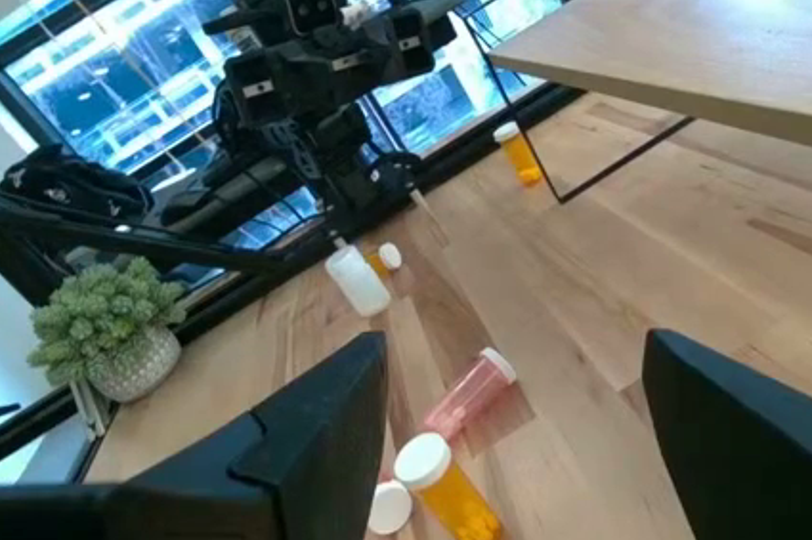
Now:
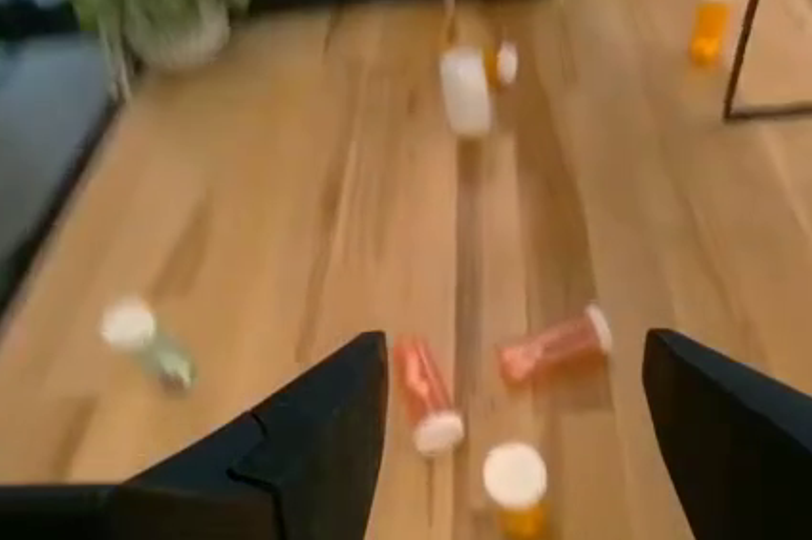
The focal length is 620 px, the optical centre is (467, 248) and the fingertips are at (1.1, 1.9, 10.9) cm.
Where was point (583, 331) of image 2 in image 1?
[483, 368]
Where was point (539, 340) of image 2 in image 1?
[452, 394]
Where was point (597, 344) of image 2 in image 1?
[499, 374]
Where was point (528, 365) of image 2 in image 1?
[452, 421]
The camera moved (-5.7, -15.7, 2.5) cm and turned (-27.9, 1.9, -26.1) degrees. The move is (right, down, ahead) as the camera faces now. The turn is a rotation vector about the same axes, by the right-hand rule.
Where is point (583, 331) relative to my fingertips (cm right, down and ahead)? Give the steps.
Match in image 1: (483, 368)
Lens distortion: small
Corrected for the turn = (483, 368) rotated by (27.9, -1.9, 26.1) degrees = (477, 60)
Disparity in y = 60 - 331 = -271 px
Pixels from centre = 60 - 248 = -188 px
Depth = (focal length * move down - pixels from centre * move ahead) / disparity = (620 * (-15.7) - (-188) * 2.5) / (-271) = (-9734 - (-470)) / (-271) = -9264 / (-271) = 34.2 cm
Right of the camera = (x - centre x) * depth / focal length = (583 - 467) * 34.2 / 620 = 6.4 cm
Down from the camera = (y - centre y) * depth / focal length = (331 - 248) * 34.2 / 620 = 4.6 cm
Offset = (right, down, depth) - fingertips = (6.4, 4.6, 34.2) - (1.1, 1.9, 10.9) = (5.3, 2.7, 23.3) cm
Would the fingertips close on that exact spot? no
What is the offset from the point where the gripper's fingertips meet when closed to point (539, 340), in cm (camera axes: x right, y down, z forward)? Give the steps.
Match in image 1: (452, 394)
Lens distortion: small
Corrected for the turn = (452, 394) rotated by (27.9, -1.9, 26.1) degrees = (437, 70)
Disparity in y = 70 - 340 = -270 px
Pixels from centre = 70 - 248 = -178 px
Depth = (focal length * move down - pixels from centre * move ahead) / disparity = (620 * (-15.7) - (-178) * 2.5) / (-270) = (-9734 - (-445)) / (-270) = -9289 / (-270) = 34.4 cm
Right of the camera = (x - centre x) * depth / focal length = (539 - 467) * 34.4 / 620 = 4.0 cm
Down from the camera = (y - centre y) * depth / focal length = (340 - 248) * 34.4 / 620 = 5.1 cm
Offset = (right, down, depth) - fingertips = (4.0, 5.1, 34.4) - (1.1, 1.9, 10.9) = (2.9, 3.2, 23.5) cm
Would the fingertips close on that exact spot? no
